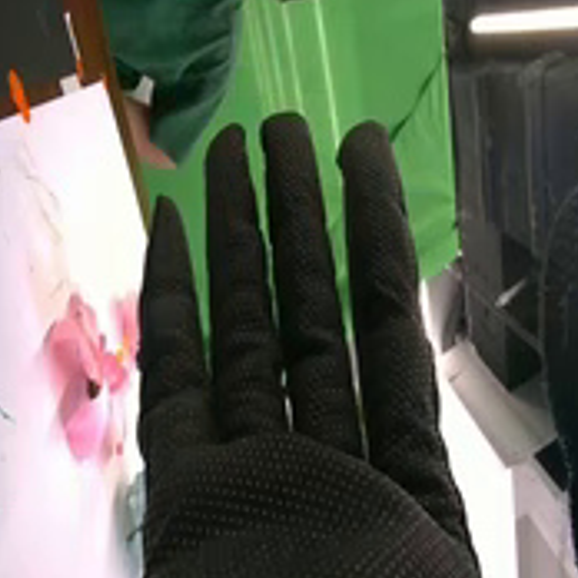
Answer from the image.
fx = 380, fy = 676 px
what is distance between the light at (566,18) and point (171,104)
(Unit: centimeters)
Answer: Estimated: 135.9 centimeters.
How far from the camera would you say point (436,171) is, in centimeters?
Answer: 123.1 centimeters or so.
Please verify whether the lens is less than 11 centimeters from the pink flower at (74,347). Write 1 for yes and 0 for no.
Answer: 0
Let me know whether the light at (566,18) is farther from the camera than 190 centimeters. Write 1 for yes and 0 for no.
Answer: 0
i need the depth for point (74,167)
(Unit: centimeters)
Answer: Looks like 29.1 centimeters.
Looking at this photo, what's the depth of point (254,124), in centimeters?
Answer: It's 111.8 centimeters away.
